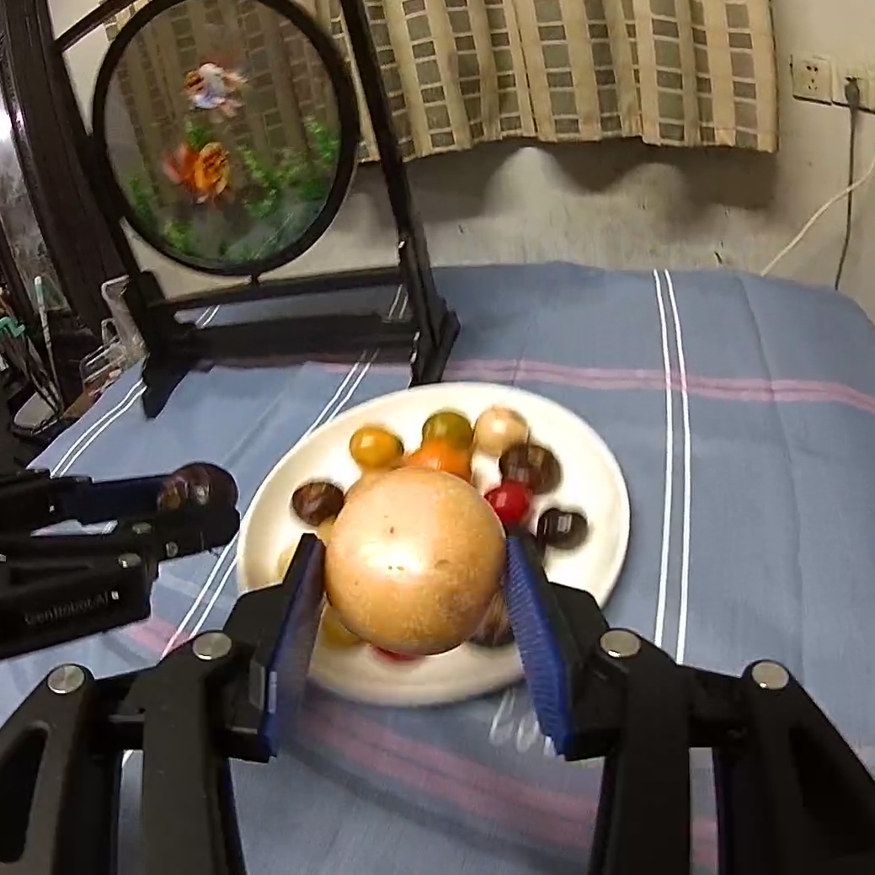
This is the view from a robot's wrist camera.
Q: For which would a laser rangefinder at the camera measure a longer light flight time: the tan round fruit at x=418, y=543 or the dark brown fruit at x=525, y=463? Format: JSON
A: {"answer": "the dark brown fruit"}
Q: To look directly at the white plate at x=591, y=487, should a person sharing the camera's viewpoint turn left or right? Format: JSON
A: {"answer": "right"}
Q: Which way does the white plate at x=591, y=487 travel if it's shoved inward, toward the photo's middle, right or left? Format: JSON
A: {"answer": "left"}
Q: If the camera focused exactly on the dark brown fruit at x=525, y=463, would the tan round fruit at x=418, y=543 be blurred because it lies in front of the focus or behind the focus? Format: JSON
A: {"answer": "in front of the focus"}
